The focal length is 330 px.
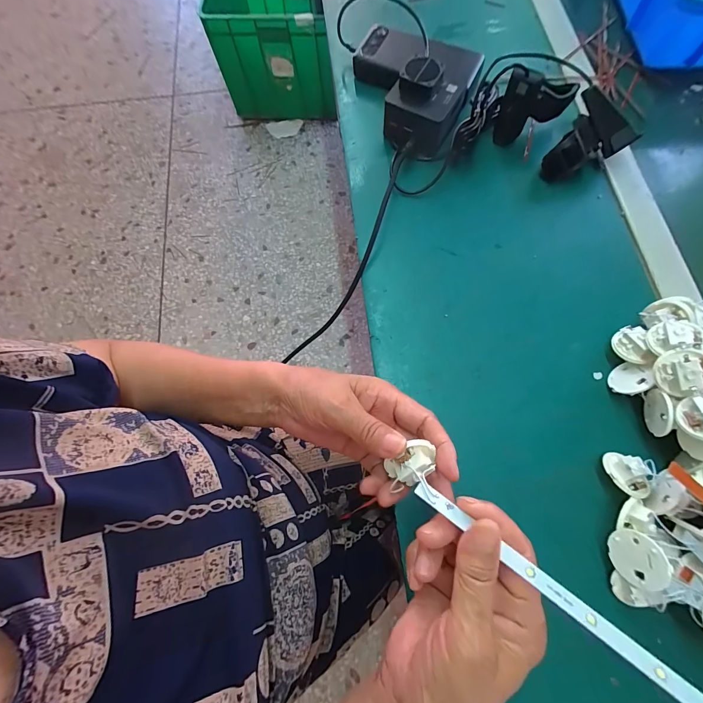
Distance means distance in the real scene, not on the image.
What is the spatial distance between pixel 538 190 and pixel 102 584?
1.662ft

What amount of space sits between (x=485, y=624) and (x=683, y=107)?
62.2cm

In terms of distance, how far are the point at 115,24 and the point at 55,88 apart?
19.89 inches

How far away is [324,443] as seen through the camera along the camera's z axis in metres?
0.28

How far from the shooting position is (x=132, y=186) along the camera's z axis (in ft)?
4.55

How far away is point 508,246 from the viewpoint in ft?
1.16

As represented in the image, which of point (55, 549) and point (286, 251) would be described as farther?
point (286, 251)

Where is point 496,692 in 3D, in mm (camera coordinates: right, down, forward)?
(70, 164, 153)

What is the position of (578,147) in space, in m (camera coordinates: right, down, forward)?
(0.245, -0.219, 0.345)

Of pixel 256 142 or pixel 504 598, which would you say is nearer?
pixel 504 598

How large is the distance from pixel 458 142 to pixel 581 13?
1.260ft

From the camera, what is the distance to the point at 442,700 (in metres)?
0.15

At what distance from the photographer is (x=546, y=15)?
545 millimetres

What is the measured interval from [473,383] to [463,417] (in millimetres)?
34

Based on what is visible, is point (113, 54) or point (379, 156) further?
point (113, 54)

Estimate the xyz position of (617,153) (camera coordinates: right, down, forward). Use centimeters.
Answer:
(29.4, -21.9, 35.2)

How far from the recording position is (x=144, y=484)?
0.21 metres

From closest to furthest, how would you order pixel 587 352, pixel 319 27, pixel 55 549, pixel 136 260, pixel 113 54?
pixel 55 549 < pixel 587 352 < pixel 319 27 < pixel 136 260 < pixel 113 54

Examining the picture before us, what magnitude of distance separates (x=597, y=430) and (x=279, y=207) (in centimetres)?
132.9

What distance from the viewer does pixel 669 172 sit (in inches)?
14.87

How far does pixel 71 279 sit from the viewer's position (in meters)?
1.28

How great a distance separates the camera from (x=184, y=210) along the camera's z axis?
132.1 centimetres

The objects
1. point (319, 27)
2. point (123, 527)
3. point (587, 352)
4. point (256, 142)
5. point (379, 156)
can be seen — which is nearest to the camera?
point (123, 527)
